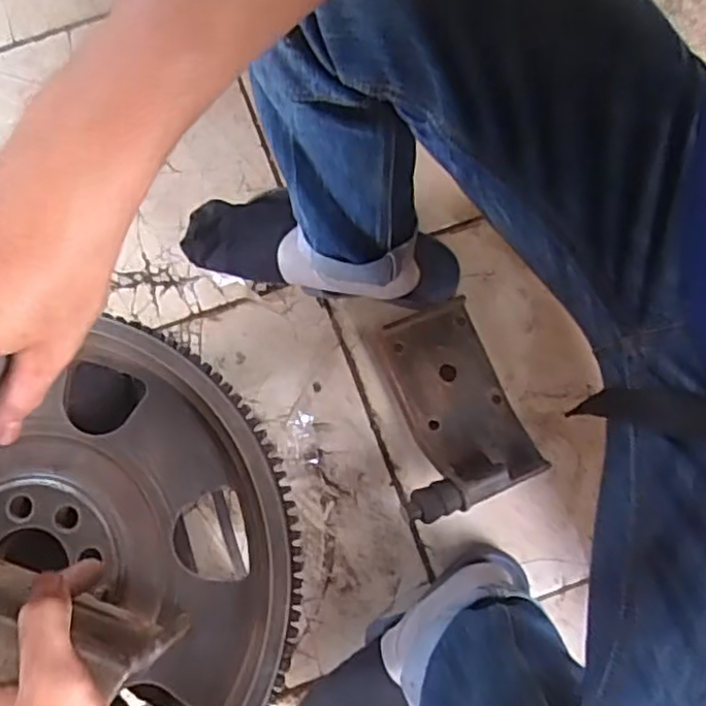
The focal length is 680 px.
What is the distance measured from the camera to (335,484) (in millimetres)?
733

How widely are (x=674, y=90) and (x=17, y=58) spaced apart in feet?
2.44

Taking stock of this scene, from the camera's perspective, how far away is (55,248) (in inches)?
9.34

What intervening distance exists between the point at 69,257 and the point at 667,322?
1.214 ft

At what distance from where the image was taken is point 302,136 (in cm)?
47.6

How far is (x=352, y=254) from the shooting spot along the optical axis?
0.61 metres

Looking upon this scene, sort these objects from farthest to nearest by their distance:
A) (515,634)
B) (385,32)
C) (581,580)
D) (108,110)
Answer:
(581,580), (515,634), (385,32), (108,110)

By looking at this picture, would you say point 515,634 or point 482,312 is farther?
point 482,312

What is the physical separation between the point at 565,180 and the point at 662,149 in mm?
56

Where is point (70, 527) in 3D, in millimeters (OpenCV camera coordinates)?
(-172, 106, 396)

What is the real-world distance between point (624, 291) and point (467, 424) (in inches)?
11.68

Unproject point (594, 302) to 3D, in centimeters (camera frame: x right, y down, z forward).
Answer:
(16.3, -3.5, 48.9)

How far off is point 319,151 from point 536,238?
0.16 m

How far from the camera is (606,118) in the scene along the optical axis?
1.351 ft

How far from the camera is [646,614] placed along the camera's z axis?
0.36 m

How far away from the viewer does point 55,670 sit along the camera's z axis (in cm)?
26.1

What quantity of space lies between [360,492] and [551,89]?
46.3cm

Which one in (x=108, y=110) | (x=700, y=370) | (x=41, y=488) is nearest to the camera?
(x=108, y=110)

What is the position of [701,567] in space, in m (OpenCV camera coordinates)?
(0.176, 0.109, 0.370)

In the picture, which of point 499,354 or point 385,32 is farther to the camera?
point 499,354

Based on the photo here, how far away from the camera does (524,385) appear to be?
2.526 feet

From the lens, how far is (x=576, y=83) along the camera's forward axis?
0.40m
